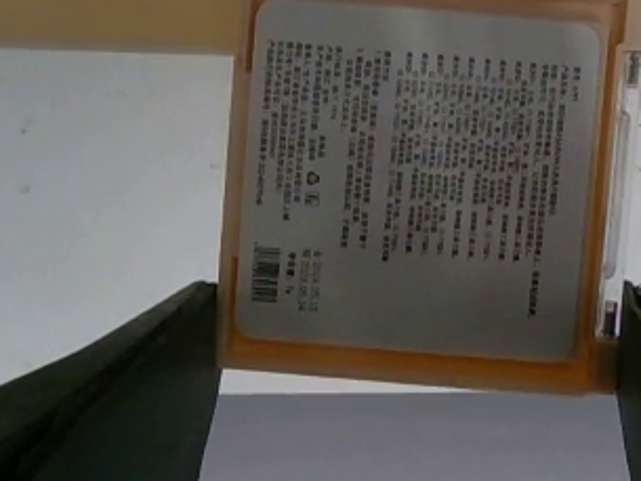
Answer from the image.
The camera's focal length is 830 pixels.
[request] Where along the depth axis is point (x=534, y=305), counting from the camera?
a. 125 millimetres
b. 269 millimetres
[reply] a.
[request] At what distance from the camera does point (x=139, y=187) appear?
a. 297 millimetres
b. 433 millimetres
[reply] a.
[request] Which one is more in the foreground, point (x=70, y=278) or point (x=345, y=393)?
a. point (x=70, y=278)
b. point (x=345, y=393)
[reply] a.
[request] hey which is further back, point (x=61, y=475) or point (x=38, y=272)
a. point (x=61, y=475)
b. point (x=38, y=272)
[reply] b.
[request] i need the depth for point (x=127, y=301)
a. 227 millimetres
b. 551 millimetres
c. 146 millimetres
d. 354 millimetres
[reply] d.
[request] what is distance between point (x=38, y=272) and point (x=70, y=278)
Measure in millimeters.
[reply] 12 millimetres.
